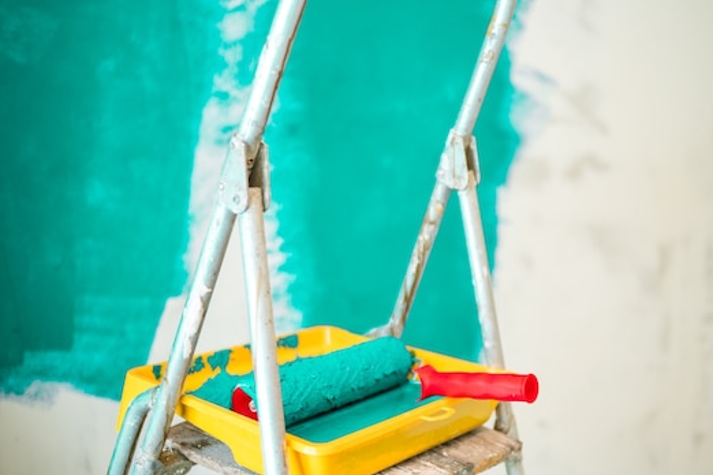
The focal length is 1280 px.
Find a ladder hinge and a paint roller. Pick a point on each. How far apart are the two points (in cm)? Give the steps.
Ladder hinge: at (459, 163), depth: about 139.4 cm
Paint roller: at (376, 378), depth: about 137.3 cm
Offset in the image plane: about 25.1 cm
Depth offset = 139.4 - 137.3 = 2.1 cm
Straight-line distance = sqrt(offset in the image plane^2 + depth offset^2) = sqrt(25.1^2 + 2.1^2) = 25.2 cm
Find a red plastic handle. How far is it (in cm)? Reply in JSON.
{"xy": [478, 385], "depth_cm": 125.8}
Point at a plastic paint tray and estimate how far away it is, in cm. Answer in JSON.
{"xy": [332, 430], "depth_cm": 129.4}
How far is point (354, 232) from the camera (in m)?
1.750
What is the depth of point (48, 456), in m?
1.596
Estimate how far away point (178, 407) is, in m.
1.277
